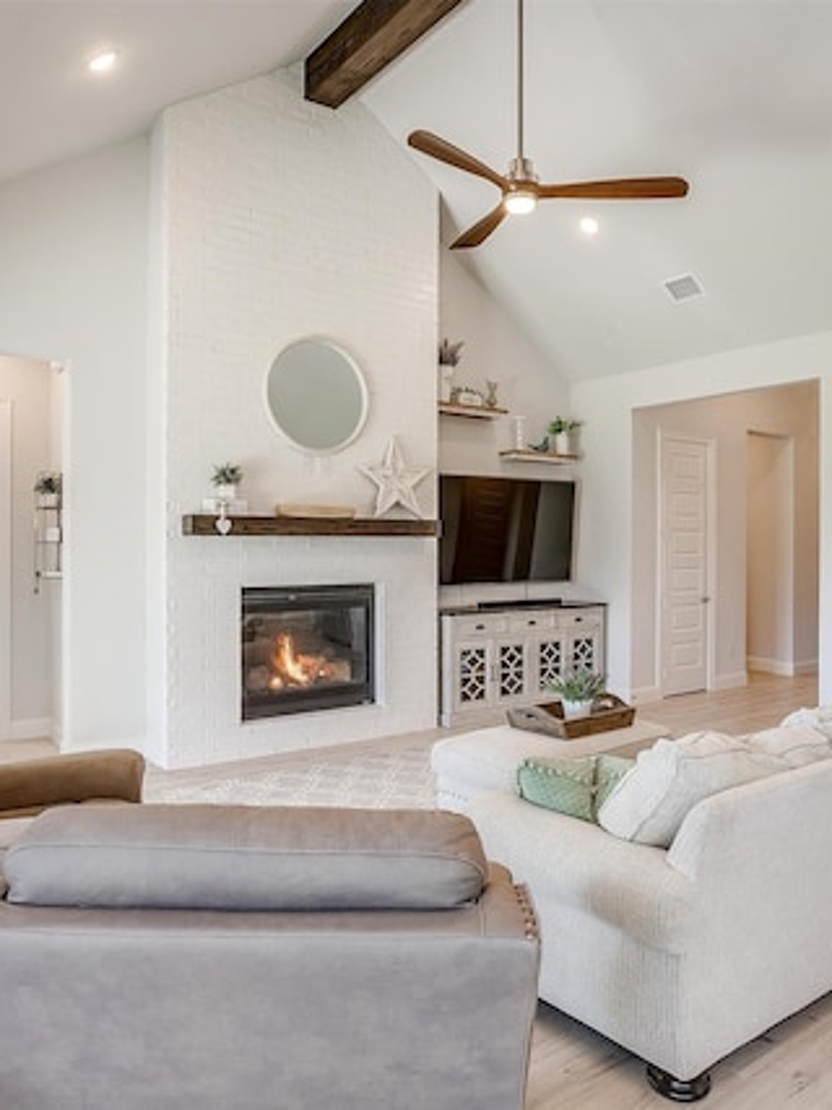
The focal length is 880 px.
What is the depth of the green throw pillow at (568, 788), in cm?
243.9
